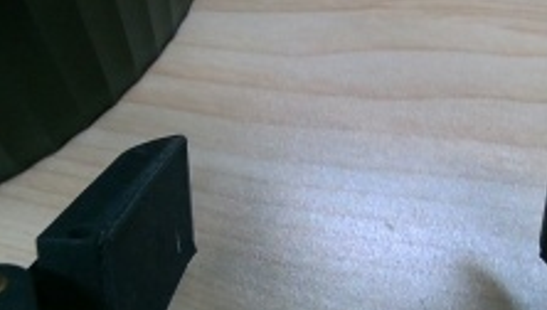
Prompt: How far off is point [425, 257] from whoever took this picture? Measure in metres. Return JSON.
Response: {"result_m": 0.113}

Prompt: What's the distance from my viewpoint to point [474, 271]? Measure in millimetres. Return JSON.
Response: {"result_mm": 111}

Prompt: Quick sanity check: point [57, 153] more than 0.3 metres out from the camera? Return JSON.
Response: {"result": false}

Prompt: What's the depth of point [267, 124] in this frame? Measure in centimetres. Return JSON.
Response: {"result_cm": 13.1}

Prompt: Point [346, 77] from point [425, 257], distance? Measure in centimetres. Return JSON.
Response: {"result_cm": 5.1}

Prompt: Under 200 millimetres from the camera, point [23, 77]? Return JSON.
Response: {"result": true}

